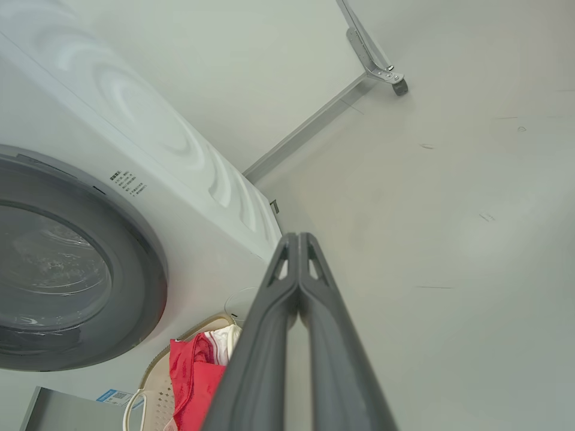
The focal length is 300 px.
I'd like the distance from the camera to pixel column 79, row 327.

approx. 51.4 cm

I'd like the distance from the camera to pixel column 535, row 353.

approx. 37.0 cm

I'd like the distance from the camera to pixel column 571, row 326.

approx. 36.1 cm

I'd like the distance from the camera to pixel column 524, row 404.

approx. 35.0 cm

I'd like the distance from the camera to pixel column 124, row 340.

approx. 53.1 cm

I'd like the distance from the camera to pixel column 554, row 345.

approx. 36.3 cm

